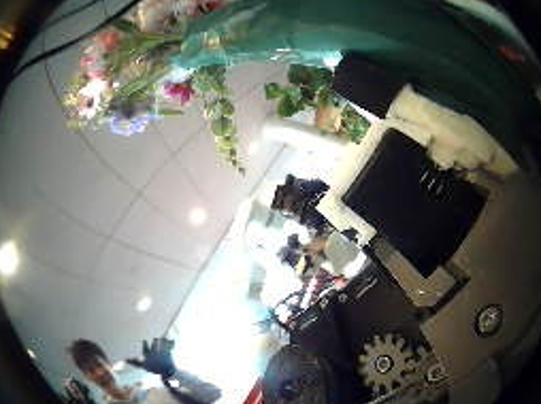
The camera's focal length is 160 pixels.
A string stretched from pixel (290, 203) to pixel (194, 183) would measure 2.14m.
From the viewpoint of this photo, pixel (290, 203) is 0.28m away.
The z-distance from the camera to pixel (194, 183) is 2.11m.
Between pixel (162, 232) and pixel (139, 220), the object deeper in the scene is pixel (162, 232).
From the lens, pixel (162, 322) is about 2.29m away.
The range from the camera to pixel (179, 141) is 1.62m.
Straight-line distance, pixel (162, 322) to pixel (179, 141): 3.28m.
